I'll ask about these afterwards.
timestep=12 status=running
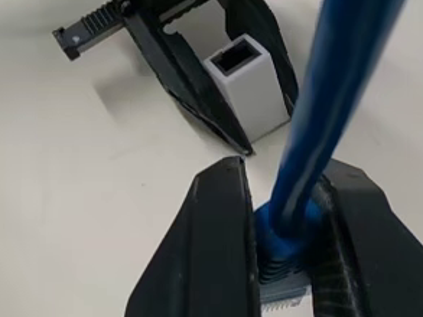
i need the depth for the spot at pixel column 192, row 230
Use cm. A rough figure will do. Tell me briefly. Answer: Somewhere near 7 centimeters.
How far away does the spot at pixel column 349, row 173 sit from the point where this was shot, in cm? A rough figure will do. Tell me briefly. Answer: 8 centimeters from the camera.
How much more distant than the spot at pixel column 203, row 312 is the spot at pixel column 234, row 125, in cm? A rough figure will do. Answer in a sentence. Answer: It's 15 centimeters farther away.
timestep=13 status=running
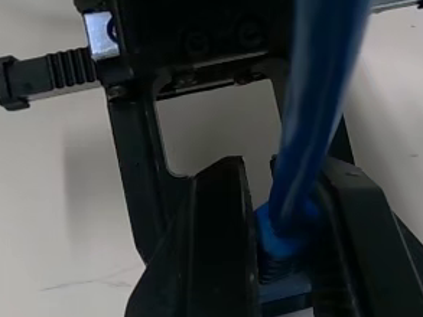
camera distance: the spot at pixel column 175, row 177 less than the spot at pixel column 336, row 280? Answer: Nope
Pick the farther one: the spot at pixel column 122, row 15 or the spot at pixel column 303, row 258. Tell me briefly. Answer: Farther: the spot at pixel column 122, row 15
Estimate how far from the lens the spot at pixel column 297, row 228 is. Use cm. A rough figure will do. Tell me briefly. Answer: Close to 8 centimeters.
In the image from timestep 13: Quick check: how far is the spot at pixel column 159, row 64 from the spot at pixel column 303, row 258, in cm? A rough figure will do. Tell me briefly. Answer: Roughly 5 centimeters in a straight line.
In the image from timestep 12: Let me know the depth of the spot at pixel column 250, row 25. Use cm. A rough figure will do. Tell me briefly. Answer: Roughly 21 centimeters from the viewpoint.
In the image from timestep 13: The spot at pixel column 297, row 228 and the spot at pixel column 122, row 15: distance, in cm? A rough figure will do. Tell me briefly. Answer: 5 centimeters
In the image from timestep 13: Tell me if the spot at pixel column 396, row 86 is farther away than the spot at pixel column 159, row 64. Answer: Yep
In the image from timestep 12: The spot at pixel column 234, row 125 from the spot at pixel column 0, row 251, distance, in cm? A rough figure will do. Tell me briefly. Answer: Best guess: 10 centimeters.
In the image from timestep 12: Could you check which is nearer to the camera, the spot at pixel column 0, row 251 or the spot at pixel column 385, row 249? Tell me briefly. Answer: Looks like the spot at pixel column 385, row 249.
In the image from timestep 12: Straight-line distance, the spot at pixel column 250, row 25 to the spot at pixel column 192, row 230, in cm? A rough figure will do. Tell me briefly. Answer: Just about 15 centimeters.
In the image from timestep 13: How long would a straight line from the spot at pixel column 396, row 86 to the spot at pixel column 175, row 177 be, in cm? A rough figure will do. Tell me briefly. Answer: roughly 10 centimeters
